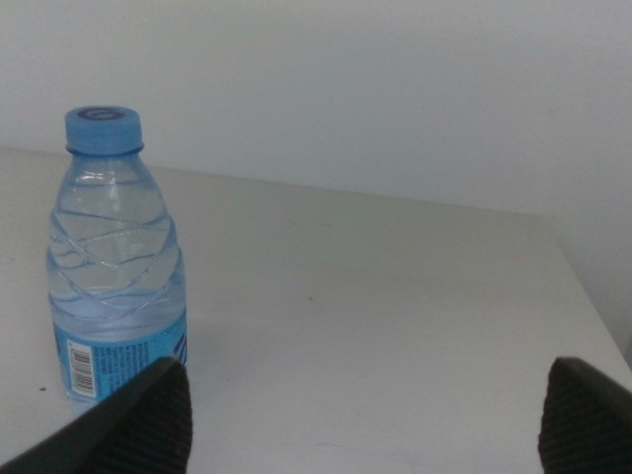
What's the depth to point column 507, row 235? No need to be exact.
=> about 590 millimetres
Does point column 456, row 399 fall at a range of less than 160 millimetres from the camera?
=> no
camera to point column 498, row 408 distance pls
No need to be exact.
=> about 368 millimetres
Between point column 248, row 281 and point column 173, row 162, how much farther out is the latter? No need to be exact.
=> about 197 millimetres
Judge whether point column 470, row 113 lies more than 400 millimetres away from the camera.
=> yes
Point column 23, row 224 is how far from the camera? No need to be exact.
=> about 499 millimetres
